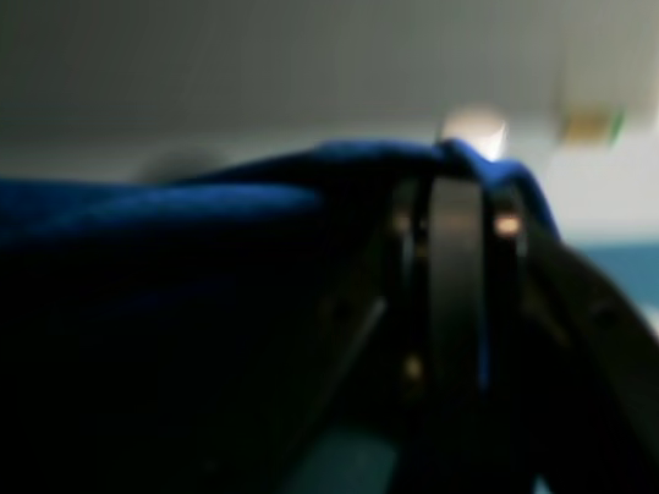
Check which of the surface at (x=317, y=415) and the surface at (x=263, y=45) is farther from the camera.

The surface at (x=263, y=45).

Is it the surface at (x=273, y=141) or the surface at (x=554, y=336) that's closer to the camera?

The surface at (x=554, y=336).

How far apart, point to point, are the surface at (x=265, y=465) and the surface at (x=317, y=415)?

0.8 cm.

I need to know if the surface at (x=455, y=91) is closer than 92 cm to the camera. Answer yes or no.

Yes.

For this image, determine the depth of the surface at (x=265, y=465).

6.2 cm.

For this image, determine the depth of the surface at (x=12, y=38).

56.7 cm.

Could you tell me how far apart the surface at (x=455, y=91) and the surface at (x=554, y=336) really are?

52.9 cm.

